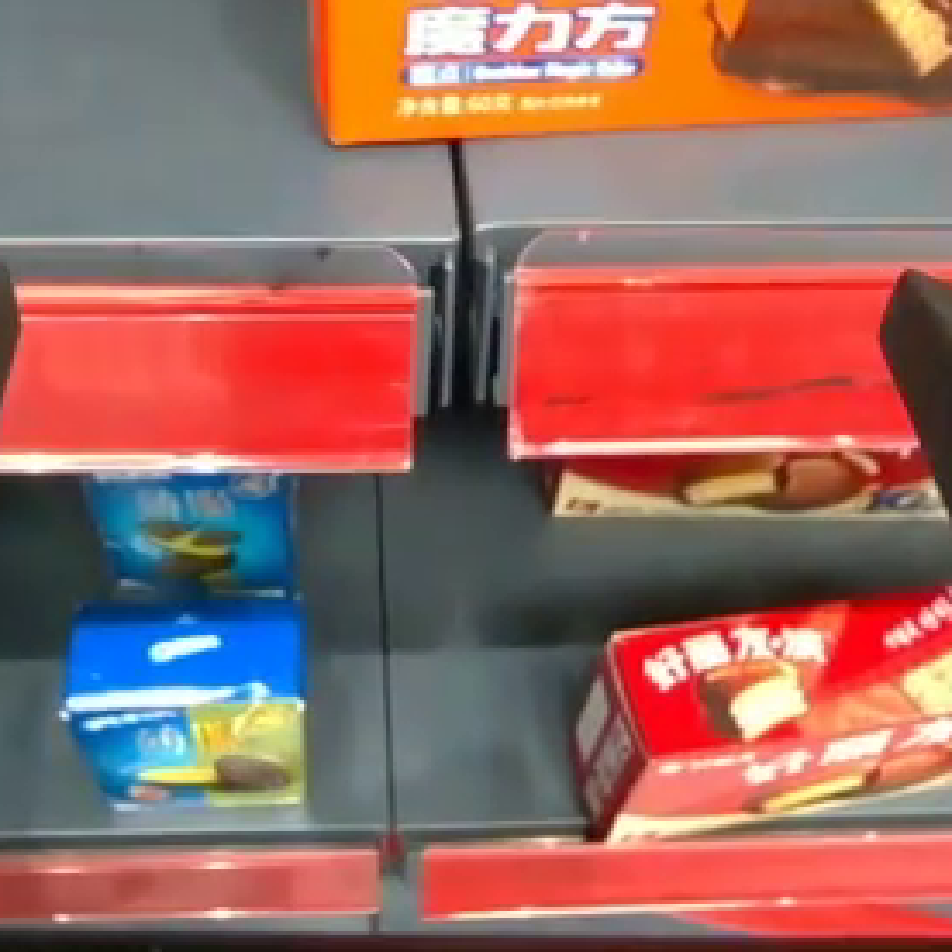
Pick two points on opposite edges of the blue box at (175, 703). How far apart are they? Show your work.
Physical size ≈ 9.4 cm
Endpoints: (63, 706), (301, 700)
Apparent size = √((301 - 63)² + (706 - 700)²) = 238 px
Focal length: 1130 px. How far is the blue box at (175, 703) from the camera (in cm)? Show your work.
Depth = focal length × physical size / apparent size = 1130 × 9.4 / 238 = 44.6 cm
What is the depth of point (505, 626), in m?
0.594
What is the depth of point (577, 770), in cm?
54.7
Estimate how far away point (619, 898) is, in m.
0.539
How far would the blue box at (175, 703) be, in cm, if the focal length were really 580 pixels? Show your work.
Depth = focal length × physical size / apparent size = 580 × 9.4 / 238 = 22.9 cm
